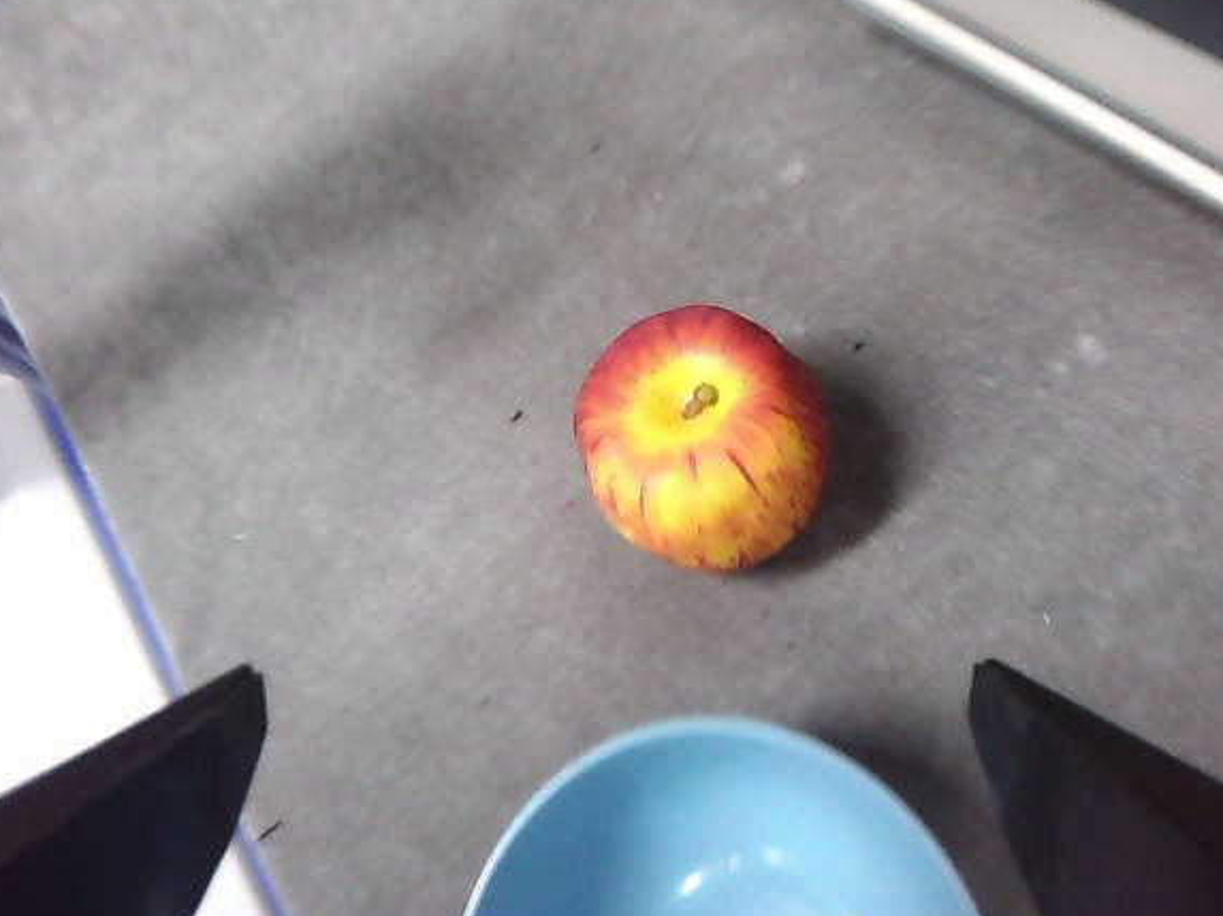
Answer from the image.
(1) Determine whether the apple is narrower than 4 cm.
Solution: no
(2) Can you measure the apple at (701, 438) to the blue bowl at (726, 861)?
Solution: Close to 11.5 cm.
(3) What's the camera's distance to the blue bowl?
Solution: That's 26.3 cm.
